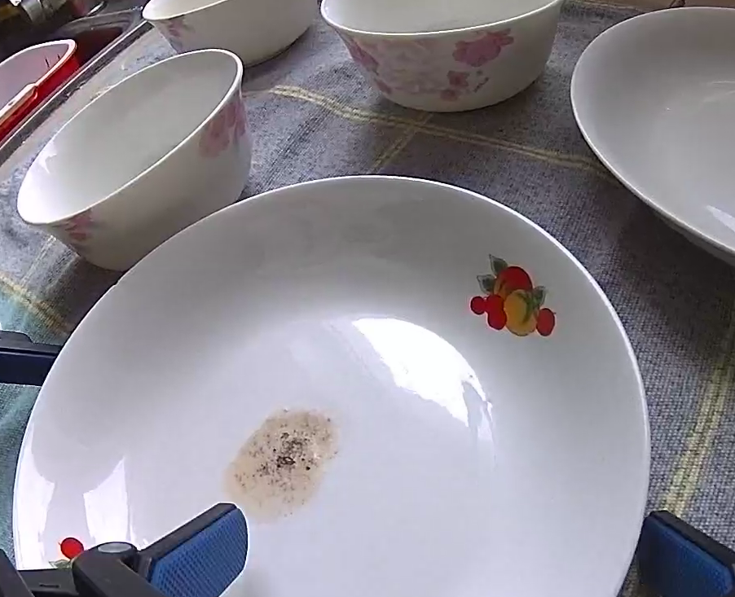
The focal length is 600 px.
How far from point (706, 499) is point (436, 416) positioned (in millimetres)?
78

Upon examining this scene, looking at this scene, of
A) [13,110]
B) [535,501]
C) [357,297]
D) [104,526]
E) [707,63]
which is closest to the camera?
[535,501]

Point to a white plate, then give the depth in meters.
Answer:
(383, 450), 0.159 meters

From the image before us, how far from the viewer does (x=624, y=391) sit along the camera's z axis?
0.415 feet

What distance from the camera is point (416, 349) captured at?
175 mm

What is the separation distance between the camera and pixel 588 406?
134mm

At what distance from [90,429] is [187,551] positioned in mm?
87

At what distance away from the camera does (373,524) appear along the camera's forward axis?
147 millimetres

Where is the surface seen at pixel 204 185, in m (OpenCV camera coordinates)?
(-0.060, -0.042, 0.214)

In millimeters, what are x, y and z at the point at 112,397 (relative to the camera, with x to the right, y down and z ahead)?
(-81, 29, 178)

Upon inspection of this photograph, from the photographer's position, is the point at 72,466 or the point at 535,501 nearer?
the point at 535,501

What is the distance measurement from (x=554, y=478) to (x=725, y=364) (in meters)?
0.07

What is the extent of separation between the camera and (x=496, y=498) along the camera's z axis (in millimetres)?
141

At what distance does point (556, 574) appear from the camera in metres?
0.12

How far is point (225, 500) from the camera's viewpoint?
16.3 cm

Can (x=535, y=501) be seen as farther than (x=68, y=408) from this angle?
No

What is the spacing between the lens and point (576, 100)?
0.20 m

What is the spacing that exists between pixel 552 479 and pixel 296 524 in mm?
69
